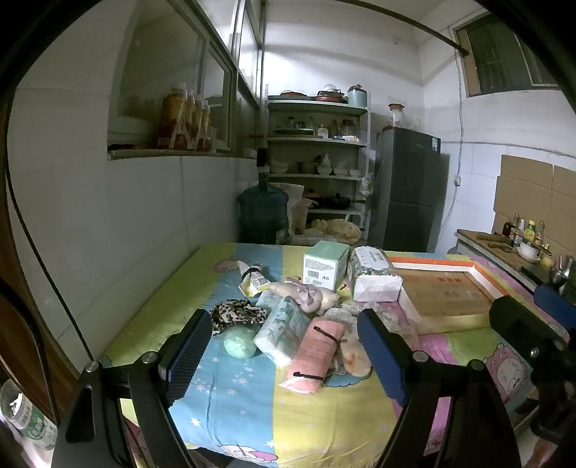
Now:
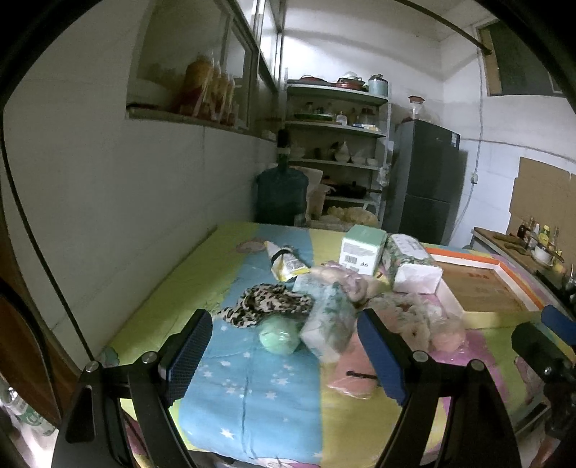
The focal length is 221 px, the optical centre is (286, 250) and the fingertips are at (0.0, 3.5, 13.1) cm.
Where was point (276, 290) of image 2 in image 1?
[238, 304]
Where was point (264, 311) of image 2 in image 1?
[225, 322]
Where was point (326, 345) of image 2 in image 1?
[275, 350]
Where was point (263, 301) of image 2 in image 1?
[224, 314]
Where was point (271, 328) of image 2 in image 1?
[230, 336]
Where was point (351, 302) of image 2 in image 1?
[304, 313]
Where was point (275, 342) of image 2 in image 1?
[233, 347]
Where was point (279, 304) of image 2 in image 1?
[236, 316]
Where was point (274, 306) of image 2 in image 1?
[232, 318]
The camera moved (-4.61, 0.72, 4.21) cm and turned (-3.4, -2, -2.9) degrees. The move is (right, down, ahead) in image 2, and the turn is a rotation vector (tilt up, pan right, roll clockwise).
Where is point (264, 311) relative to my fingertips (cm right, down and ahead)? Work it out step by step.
Match in image 1: (225, 322)
Lens distortion: too large to triangulate
Depth by eye: about 22.1 cm
Right of the camera = (x - centre x) * depth / focal length = (264 - 286) * 22.1 / 221 = -2.2 cm
Down from the camera = (y - centre y) * depth / focal length = (311 - 250) * 22.1 / 221 = 6.1 cm
From the fingertips = (right, down, depth) - fingertips = (-2.2, 6.1, 22.1) - (0.0, 3.5, 13.1) = (-2.2, 2.6, 9.0) cm
Between the fingers? no
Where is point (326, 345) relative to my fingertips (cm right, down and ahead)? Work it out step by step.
Match in image 1: (275, 350)
Lens distortion: too large to triangulate
Depth by eye: about 19.3 cm
Right of the camera: about 3.8 cm
Down from the camera: about 8.9 cm
From the fingertips = (right, down, depth) - fingertips = (3.8, 8.9, 19.3) - (0.0, 3.5, 13.1) = (3.8, 5.4, 6.2) cm
Between the fingers? no
